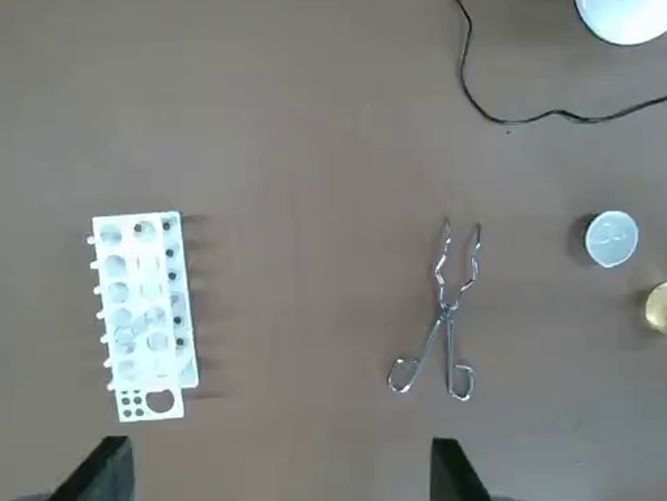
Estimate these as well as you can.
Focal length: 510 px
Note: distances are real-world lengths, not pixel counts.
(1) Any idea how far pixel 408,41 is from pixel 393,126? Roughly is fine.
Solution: 10cm
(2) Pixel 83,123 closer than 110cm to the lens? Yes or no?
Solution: yes
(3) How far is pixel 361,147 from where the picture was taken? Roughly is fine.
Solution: 62cm
